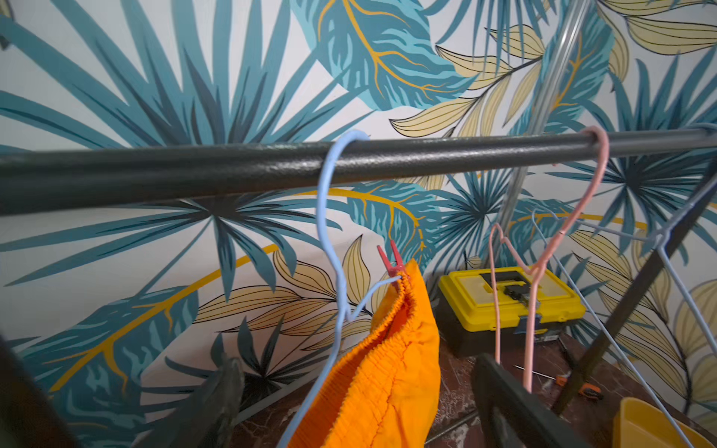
Query: How much more remote from the camera is the spot at (233,326) than the spot at (165,249)? Tell me briefly.
Result: Estimated 117 millimetres.
Query: please estimate depth for the spot at (124,54)
Answer in a sentence.
Result: It's 267 millimetres away.
Query: Is it the spot at (310,283) or the spot at (417,291) that's farther from the camera? Answer in a sentence.
Result: My answer is the spot at (310,283).
Query: Out of the spot at (413,329) and the spot at (160,395), which is closer in? Tell me briefly.
Result: the spot at (413,329)
Query: Find the distance between the spot at (124,54) and the spot at (165,249). Tell me briefly.
Result: Somewhere around 229 millimetres.
